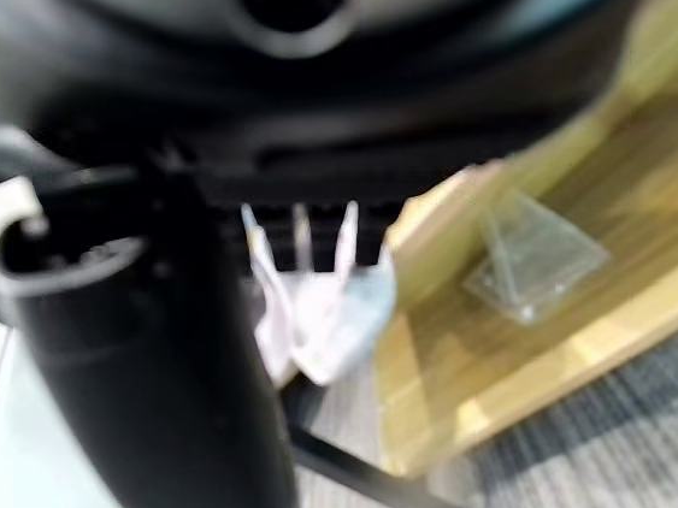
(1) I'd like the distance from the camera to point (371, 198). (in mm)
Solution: Roughly 67 mm from the viewpoint.
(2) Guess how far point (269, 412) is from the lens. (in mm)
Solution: Estimated at 64 mm.
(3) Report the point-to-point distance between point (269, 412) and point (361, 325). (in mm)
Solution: Somewhere around 120 mm.
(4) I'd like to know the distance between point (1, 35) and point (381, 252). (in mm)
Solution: Roughly 143 mm.
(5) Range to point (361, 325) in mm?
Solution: The camera is 182 mm from point (361, 325).
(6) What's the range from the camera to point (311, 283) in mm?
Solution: About 225 mm.
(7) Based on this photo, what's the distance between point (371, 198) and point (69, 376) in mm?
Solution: Approximately 54 mm.
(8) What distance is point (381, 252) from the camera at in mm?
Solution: Around 168 mm.
